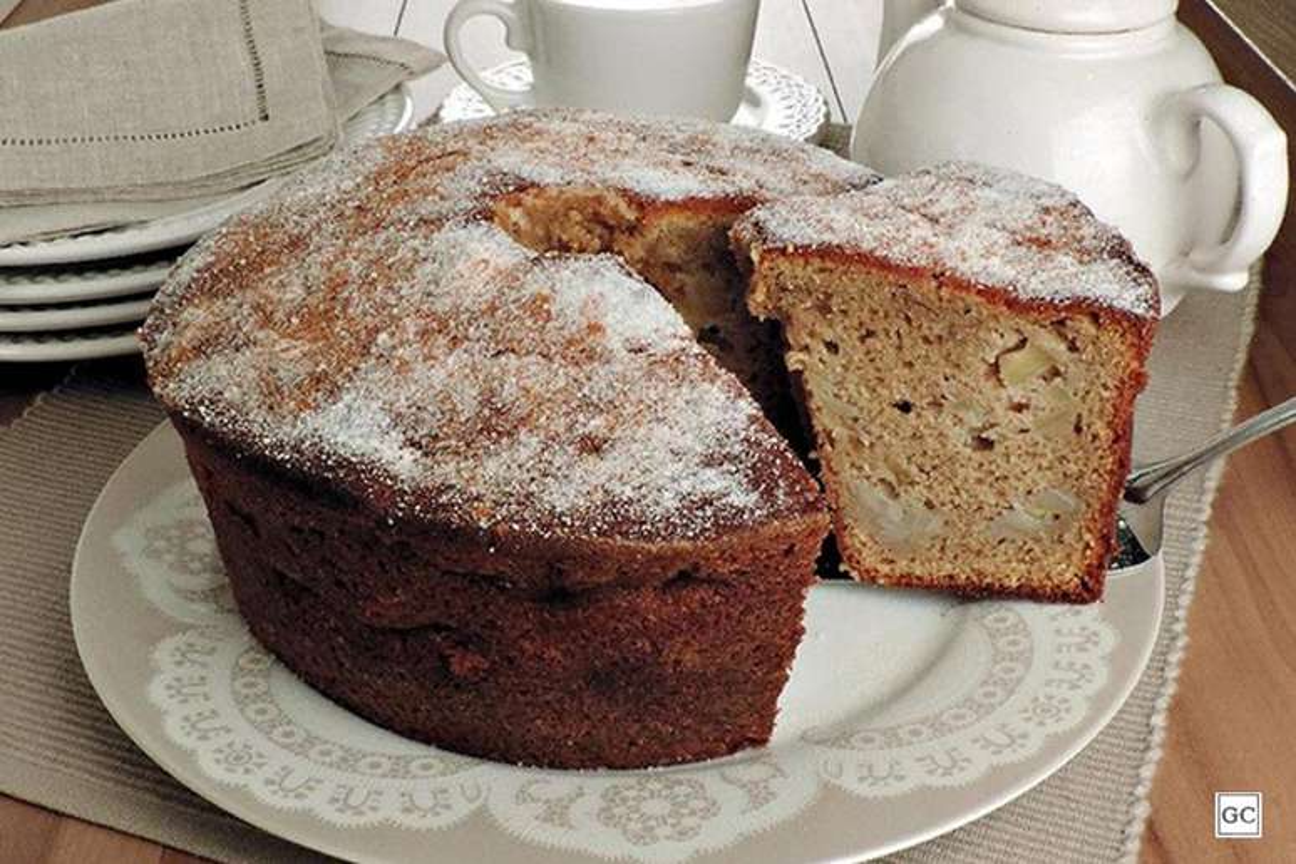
What's the minimum gripper opening that fits around the round cake at pixel (508,432)? Answer in mm. Reply in plain English.
Maybe 205 mm.
I'd like to know the distance between the white saucer at pixel (756,111) and the round cake at pixel (508,432). Answer in mm. Reply in plain English.
Around 381 mm.
Whats the length of the white saucer at pixel (756,111)
Answer in mm. Reply in plain English.
My estimate is 152 mm.
